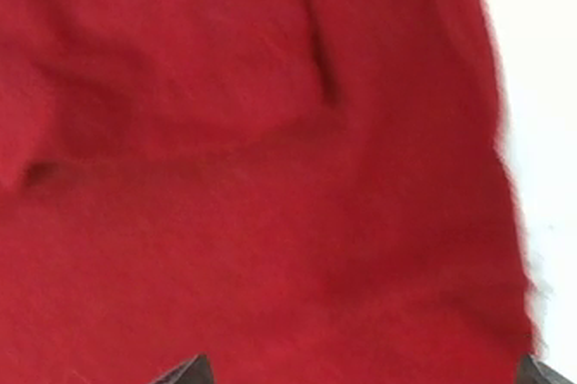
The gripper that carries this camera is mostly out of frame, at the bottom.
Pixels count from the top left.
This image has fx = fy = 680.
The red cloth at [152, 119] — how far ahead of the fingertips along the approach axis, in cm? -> 8.4 cm.
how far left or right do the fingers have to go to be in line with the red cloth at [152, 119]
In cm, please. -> 6.1 cm left.
